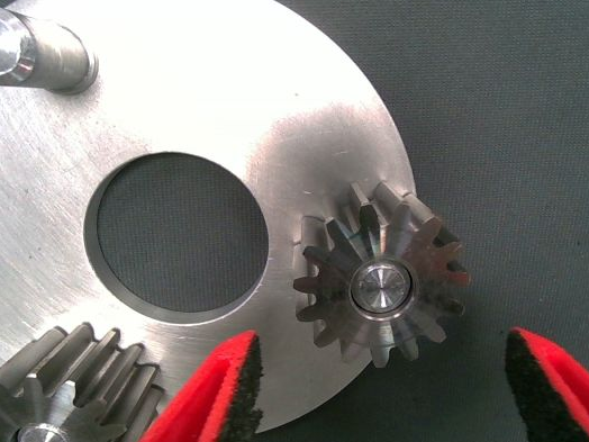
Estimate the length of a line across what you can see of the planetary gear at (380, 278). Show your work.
Actual size: about 3.8 cm
Endpoints: (368, 348), (397, 193)
Apparent size = sqrt((397 - 368)^2 + (348 - 193)^2) = 158 px
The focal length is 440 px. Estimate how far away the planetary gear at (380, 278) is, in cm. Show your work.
Distance from the camera = focal length * actual size / apparent size = 440 * 3.8 / 158 = 10.6 cm
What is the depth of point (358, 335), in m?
0.10
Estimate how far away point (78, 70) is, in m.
0.10
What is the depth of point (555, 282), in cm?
13.9
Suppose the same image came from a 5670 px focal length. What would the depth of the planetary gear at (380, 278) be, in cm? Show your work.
Distance from the camera = focal length * actual size / apparent size = 5670 * 3.8 / 158 = 136.4 cm
